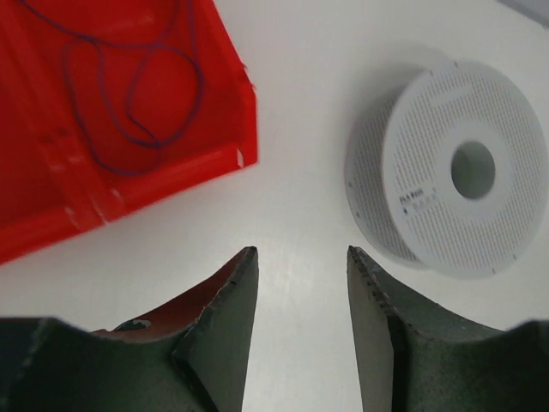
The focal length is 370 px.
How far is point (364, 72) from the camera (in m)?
0.375
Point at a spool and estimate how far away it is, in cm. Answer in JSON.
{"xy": [447, 169], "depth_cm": 32.6}
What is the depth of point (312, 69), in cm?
35.4
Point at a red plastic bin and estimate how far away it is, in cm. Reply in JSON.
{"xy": [27, 190], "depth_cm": 26.5}
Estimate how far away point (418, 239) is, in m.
0.316
